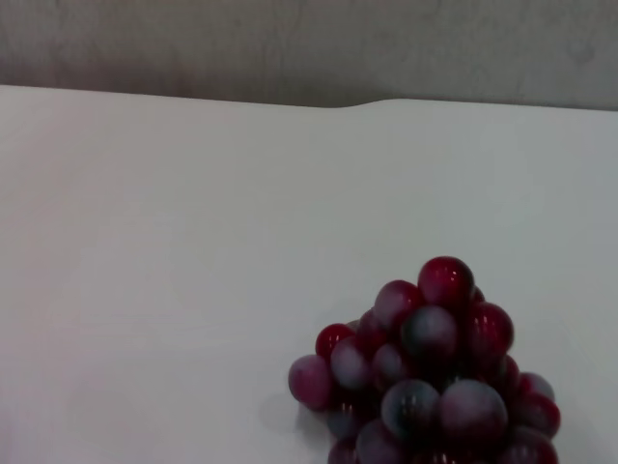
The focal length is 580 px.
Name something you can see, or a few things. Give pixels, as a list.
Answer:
- grape (425, 388)

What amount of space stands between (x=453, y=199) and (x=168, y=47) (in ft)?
0.893

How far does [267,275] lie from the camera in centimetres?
31.1

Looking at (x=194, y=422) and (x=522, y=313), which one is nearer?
(x=194, y=422)

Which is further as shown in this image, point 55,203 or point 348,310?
point 55,203

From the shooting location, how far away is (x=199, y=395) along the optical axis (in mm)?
251

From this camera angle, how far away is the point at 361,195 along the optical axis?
0.370 metres

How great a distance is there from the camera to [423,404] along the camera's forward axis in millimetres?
185

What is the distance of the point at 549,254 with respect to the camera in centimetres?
32.3

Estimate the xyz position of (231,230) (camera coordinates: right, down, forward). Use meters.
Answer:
(-0.049, -0.002, 0.343)

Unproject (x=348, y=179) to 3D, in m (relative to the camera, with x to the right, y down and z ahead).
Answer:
(0.021, -0.036, 0.385)

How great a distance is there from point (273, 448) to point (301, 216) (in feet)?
0.509

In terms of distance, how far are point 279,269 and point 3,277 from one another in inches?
5.73

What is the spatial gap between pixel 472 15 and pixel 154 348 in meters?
0.319

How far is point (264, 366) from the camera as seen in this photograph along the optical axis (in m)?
0.263

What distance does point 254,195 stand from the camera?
1.217 feet

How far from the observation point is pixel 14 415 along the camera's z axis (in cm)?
24.5
